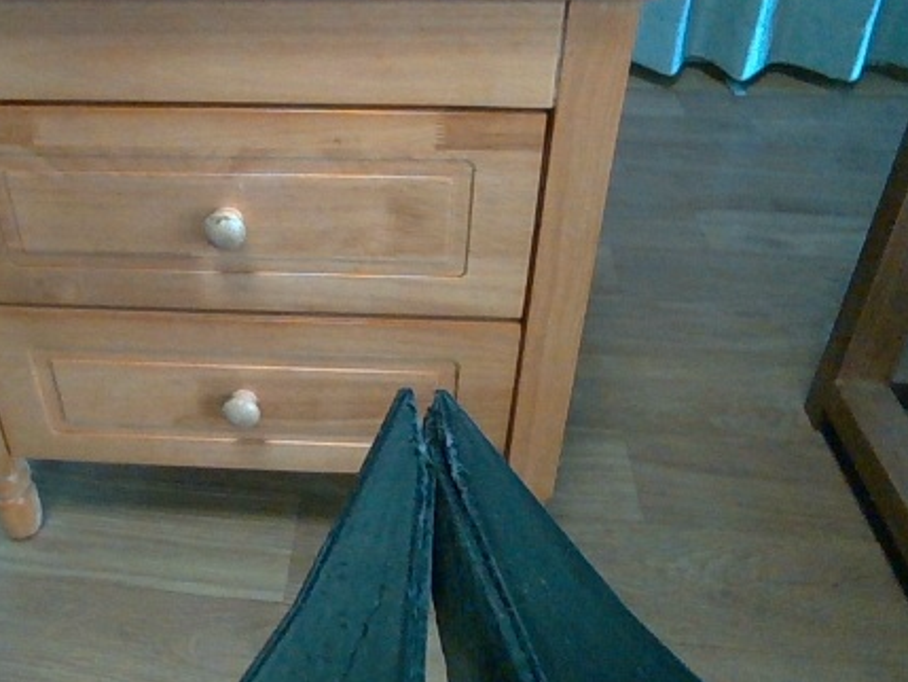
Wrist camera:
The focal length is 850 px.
**Question:** How far is it, along the gripper's heading, from the fingertips to the wooden nightstand at (235, 130) in centimetres? Leave out the unit.
**Answer:** 36.6

**Question:** Work out how far left or right the wooden nightstand at (235, 130) is from the claw. (Unit: centimetres) Leave out the unit. Positive means right.
**Answer:** -6.5

